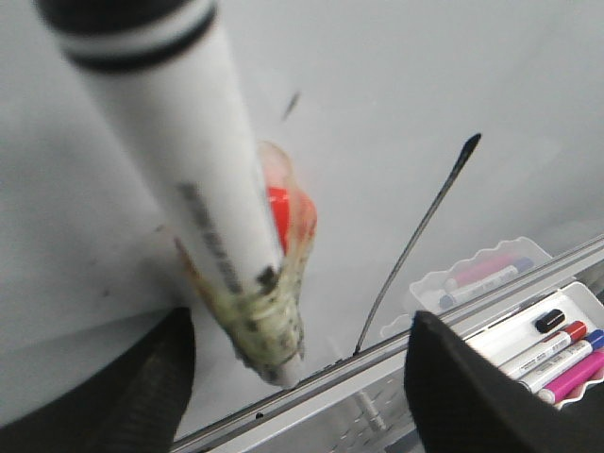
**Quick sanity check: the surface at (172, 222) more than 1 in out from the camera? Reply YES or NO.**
YES

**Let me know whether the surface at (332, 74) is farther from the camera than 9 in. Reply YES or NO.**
NO

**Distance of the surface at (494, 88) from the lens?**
~4.8 in

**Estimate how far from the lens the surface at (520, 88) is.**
~5.1 in

